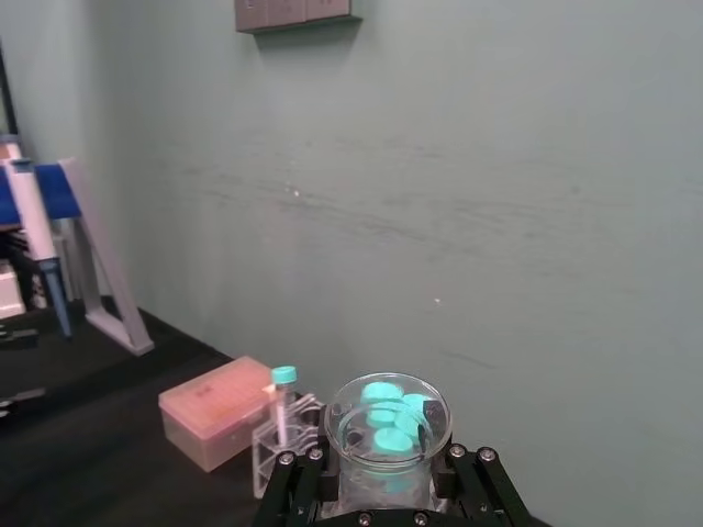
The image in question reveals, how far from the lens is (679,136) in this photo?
479 millimetres

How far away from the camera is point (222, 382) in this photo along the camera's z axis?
48.1cm

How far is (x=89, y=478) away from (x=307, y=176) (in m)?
0.58

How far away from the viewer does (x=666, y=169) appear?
1.616 feet

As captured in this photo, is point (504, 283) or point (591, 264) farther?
point (504, 283)

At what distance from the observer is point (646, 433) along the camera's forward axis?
1.874 feet

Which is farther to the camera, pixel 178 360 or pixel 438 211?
pixel 438 211

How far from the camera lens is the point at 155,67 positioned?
103.1 centimetres

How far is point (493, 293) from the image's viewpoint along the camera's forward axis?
0.65 meters

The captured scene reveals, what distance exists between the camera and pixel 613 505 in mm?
619

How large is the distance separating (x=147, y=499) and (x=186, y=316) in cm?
88.3

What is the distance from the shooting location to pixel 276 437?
0.39 m

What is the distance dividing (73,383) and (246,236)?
49.0cm

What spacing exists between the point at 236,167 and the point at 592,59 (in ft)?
2.25

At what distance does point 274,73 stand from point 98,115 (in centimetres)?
74.8

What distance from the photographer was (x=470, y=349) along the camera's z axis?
0.70 meters

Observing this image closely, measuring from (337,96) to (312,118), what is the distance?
68 mm

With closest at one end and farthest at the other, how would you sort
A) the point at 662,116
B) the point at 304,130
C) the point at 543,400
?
the point at 662,116
the point at 543,400
the point at 304,130

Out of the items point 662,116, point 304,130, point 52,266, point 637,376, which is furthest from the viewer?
point 304,130

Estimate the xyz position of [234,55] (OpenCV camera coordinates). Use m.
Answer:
(-0.233, -0.419, 0.862)

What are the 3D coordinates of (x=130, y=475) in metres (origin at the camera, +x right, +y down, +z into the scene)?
(-0.217, 0.208, 0.421)

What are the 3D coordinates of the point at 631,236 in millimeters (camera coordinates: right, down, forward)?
(346, -34, 530)

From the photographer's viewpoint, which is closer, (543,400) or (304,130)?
(543,400)
